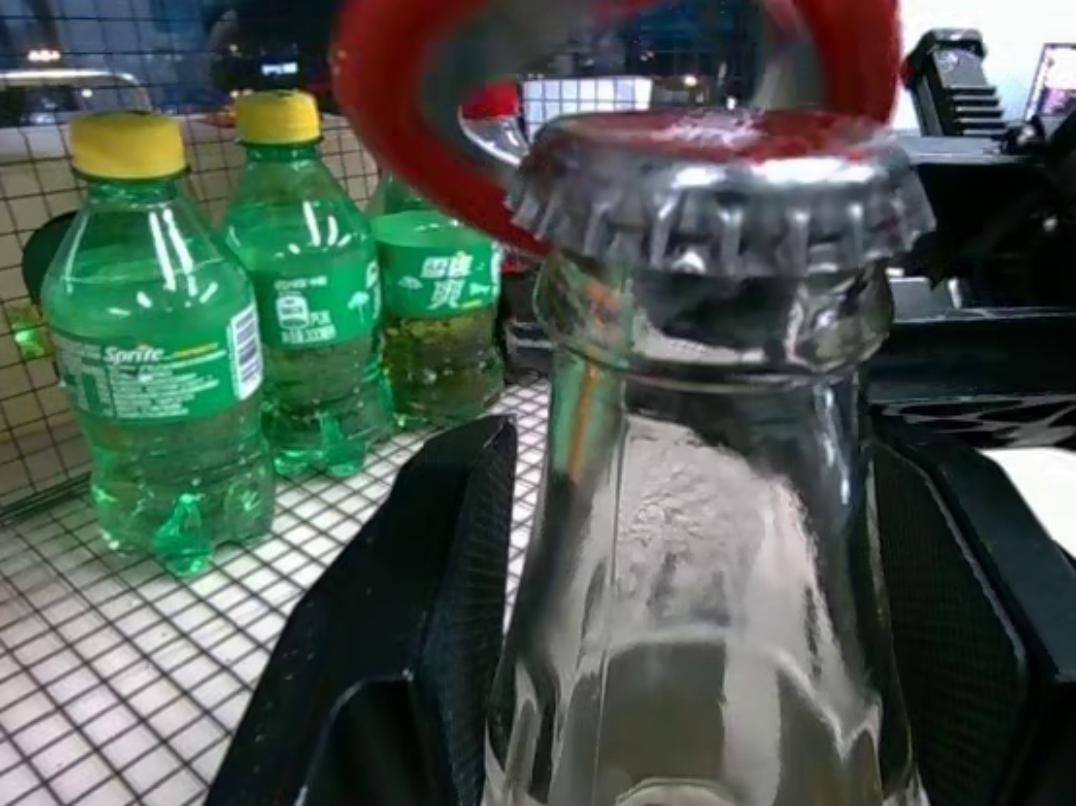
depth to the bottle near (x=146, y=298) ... 24cm
